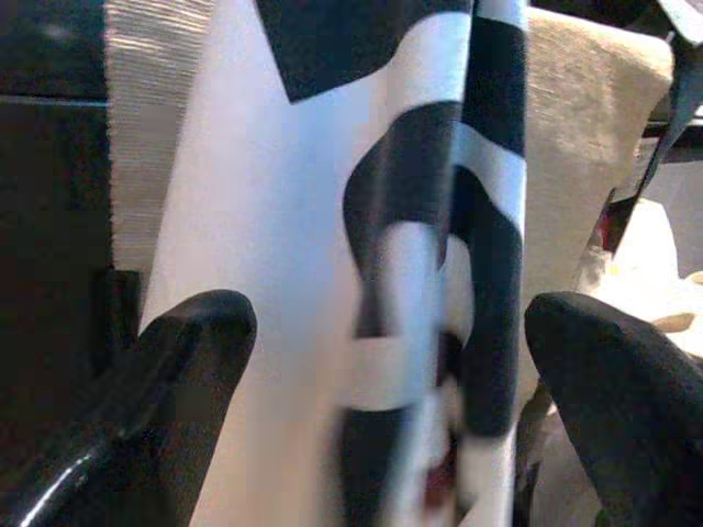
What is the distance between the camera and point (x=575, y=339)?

About 8.5 cm from the camera.

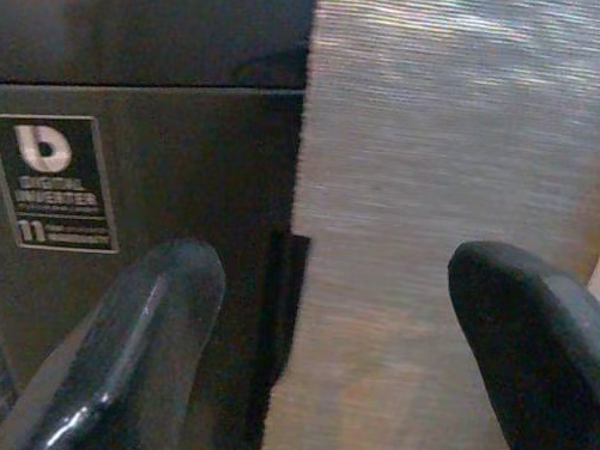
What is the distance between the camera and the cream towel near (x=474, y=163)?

About 19.0 cm from the camera.

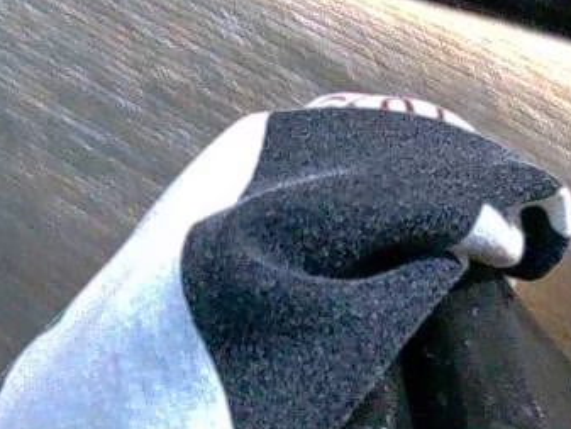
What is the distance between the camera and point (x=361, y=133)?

About 7.8 cm from the camera.

